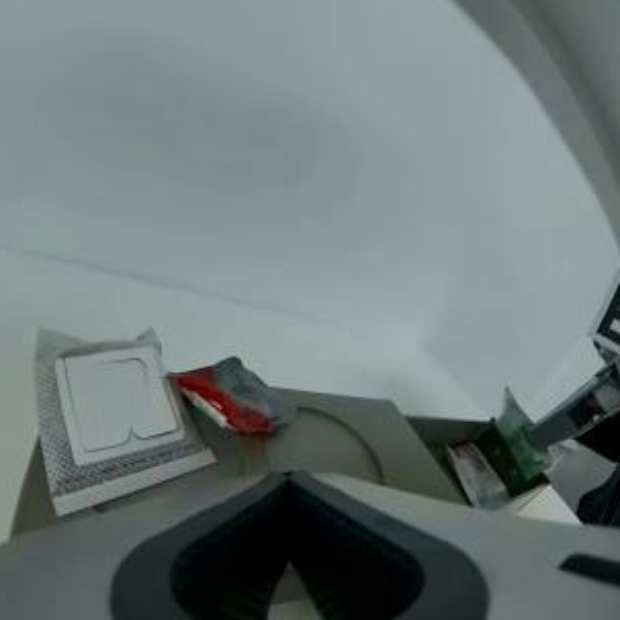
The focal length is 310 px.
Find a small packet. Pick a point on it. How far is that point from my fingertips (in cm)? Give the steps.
Where the fingertips would meet: at (306, 467), depth ≈ 11.0 cm
Small packet: at (213, 391), depth ≈ 14.9 cm
Ahead = object depth - fingertip depth = 14.9 - 11.0 = 3.9 cm
Right of the fingertips ≈ -4.4 cm
Down from the fingertips ≈ -2.0 cm
Distance = sqrt(ahead^2 + right^2 + down^2) = sqrt(3.9^2 + (-4.4)^2 + (-2.0)^2) = 6.2 cm
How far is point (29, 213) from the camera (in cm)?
31.1
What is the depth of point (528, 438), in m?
0.248
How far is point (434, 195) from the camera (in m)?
0.466
